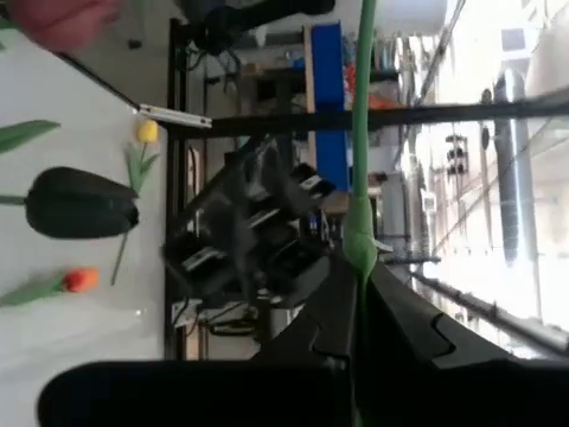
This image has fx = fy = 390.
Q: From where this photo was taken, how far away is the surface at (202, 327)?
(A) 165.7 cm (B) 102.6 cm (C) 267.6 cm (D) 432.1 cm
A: B
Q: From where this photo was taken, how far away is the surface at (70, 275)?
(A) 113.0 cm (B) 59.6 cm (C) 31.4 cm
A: B
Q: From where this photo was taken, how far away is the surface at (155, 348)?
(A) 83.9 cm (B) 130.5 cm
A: A
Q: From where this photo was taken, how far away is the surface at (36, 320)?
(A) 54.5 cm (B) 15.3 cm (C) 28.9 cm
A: A
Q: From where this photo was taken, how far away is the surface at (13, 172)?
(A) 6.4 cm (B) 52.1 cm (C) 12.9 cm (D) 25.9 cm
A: B
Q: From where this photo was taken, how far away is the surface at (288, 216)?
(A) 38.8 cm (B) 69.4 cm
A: A
